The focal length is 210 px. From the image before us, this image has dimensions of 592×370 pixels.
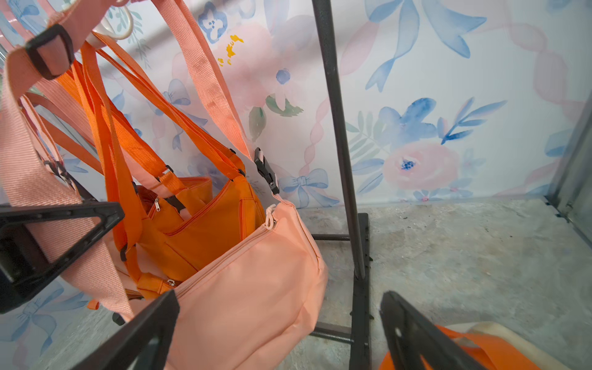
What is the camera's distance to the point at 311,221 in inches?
22.07

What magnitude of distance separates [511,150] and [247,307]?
546mm

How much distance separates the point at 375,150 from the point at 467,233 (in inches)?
9.02

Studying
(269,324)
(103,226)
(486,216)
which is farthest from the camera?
(486,216)

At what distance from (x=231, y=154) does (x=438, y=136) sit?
421 mm

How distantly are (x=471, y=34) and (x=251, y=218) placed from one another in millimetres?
456

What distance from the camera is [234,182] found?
38.8cm

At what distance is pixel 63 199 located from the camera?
0.166m

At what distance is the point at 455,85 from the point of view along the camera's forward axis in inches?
14.35

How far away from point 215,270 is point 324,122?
1.164ft

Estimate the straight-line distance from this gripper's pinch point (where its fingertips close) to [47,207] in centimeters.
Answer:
19.1

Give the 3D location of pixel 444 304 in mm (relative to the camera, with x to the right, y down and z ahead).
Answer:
(259, 178, 330)

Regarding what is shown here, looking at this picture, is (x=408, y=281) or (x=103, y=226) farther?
(x=408, y=281)

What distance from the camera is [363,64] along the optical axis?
384 mm

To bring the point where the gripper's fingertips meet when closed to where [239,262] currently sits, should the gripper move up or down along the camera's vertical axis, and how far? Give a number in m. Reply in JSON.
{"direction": "down", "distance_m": 0.056}

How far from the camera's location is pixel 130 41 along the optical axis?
0.478m

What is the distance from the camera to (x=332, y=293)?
1.314ft

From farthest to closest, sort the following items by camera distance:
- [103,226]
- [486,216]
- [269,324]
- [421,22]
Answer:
[486,216] > [421,22] > [269,324] > [103,226]

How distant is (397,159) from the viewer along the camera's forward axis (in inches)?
18.47

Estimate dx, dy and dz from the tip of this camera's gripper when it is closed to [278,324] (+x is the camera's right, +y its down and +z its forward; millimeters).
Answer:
(-7, 130, 192)

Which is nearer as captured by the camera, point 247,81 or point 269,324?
point 269,324

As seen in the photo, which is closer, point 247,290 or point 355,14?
point 247,290

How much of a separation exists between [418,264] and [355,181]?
0.714 feet

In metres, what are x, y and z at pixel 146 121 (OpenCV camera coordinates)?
(-0.396, -0.172, 0.604)

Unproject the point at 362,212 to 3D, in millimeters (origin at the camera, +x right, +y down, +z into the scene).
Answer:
(190, 62, 493)

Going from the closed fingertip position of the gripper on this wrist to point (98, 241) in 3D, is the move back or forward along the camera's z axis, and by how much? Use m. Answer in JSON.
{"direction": "forward", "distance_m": 0.083}

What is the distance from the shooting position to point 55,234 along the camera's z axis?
0.544ft
